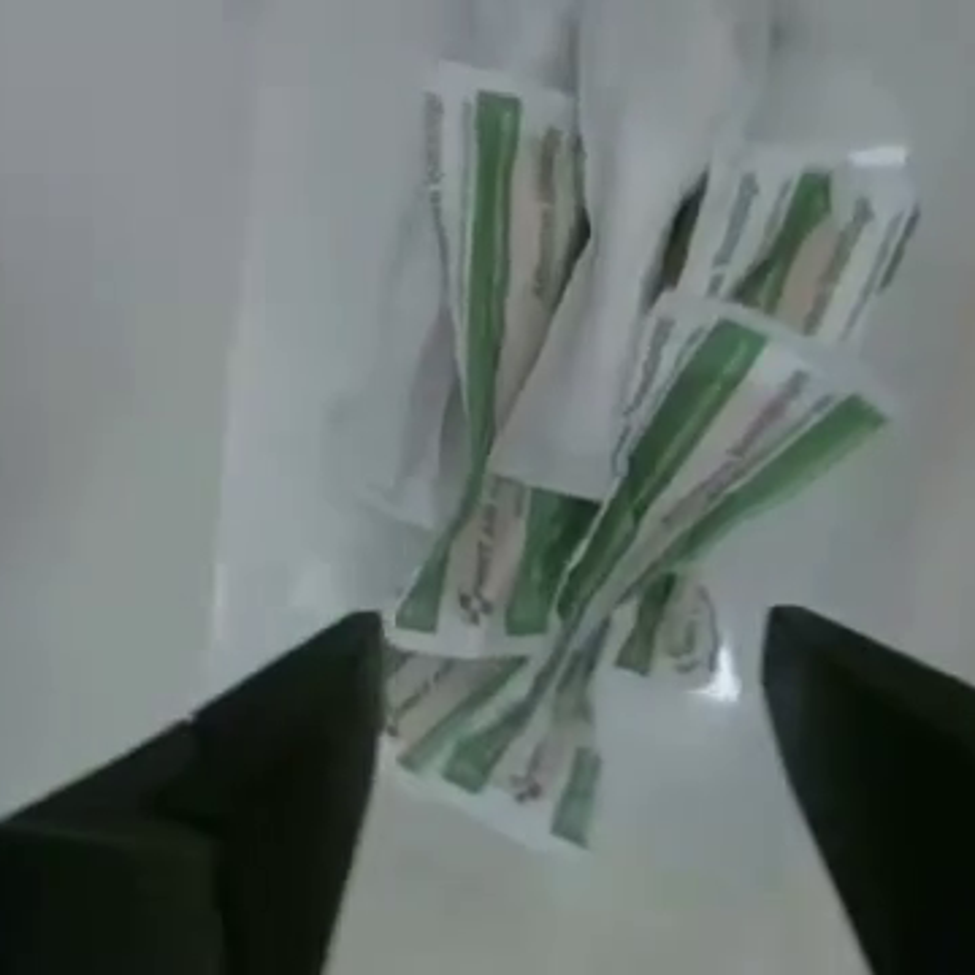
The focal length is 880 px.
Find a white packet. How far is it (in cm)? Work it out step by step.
Position in the image: (510, 123)
Edges: (474, 653), (525, 87)
Size in pixels = √((525 - 474)² + (653 - 87)²) = 568 px
Real size ≈ 7.9 cm
Distance = focal length × real size / size in pixels = 880 × 7.9 / 568 = 12.2 cm
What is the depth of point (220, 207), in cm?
15.7
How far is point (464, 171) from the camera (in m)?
0.121
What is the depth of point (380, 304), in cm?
15.8
